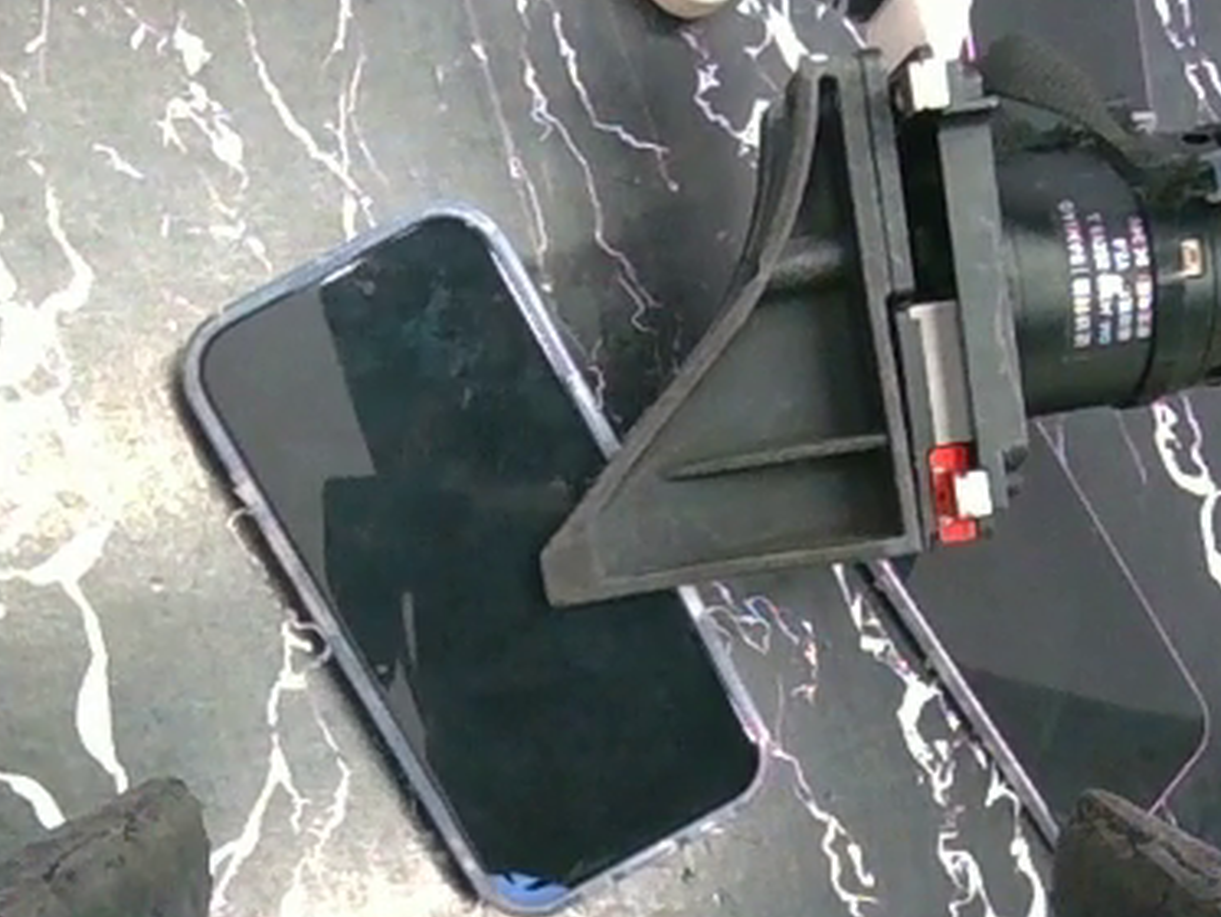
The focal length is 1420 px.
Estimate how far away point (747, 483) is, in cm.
30.2
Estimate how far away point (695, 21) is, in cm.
37.2
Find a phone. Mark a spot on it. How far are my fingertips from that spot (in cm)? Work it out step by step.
Where the fingertips would meet: pixel (626, 815), depth: about 14.9 cm
Phone: pixel (410, 433), depth: about 32.1 cm
Ahead = object depth - fingertip depth = 32.1 - 14.9 = 17.2 cm
Right of the fingertips: about -5.2 cm
Down from the fingertips: about -6.6 cm
Straight-line distance = sqrt(ahead^2 + right^2 + down^2) = sqrt(17.2^2 + (-5.2)^2 + (-6.6)^2) = 19.1 cm
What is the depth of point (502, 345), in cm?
33.0
